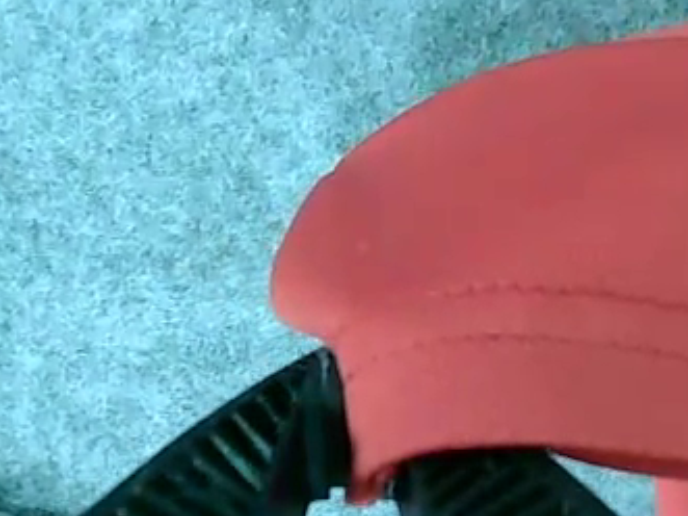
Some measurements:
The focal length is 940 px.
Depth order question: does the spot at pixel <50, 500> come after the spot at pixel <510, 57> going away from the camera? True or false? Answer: True.
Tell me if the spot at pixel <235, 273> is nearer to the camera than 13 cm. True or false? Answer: False.
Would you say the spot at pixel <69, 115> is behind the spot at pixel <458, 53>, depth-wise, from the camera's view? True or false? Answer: True.
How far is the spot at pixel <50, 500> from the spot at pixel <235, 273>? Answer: 9.1 cm.
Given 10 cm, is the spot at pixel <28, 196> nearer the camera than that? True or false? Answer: False.
